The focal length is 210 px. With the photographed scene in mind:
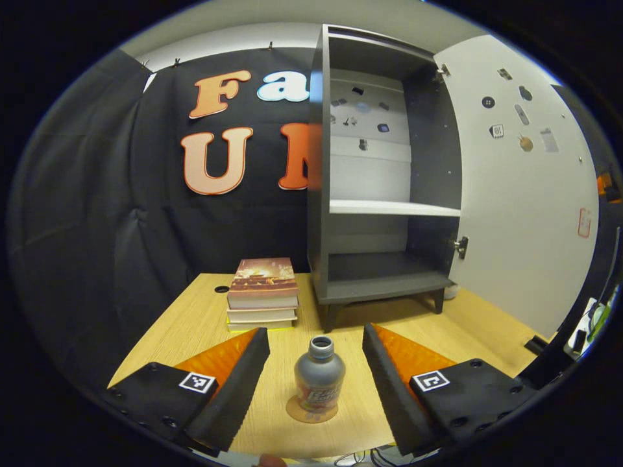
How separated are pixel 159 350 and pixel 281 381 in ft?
0.261

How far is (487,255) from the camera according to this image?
0.088 metres

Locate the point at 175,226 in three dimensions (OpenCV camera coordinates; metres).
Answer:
(-0.159, -0.010, 0.205)

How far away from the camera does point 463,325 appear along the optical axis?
0.357ft

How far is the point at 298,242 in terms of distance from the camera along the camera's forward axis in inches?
8.49

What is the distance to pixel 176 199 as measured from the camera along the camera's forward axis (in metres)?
0.198

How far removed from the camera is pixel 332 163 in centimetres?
16.6

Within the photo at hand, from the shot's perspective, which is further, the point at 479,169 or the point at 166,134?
the point at 166,134

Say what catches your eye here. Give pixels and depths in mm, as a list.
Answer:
- open cabinet (383, 194): 174 mm
- table (185, 324): 116 mm

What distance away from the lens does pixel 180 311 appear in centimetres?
13.0

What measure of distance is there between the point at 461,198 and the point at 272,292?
0.469 ft

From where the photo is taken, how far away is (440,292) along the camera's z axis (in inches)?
4.86

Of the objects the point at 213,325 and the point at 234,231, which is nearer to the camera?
the point at 213,325

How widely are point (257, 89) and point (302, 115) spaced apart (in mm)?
71

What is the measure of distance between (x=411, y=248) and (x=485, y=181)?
0.102 m

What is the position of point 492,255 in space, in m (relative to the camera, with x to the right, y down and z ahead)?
(0.103, 0.014, 0.084)

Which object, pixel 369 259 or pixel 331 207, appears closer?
pixel 331 207

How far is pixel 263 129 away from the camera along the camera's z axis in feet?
0.620
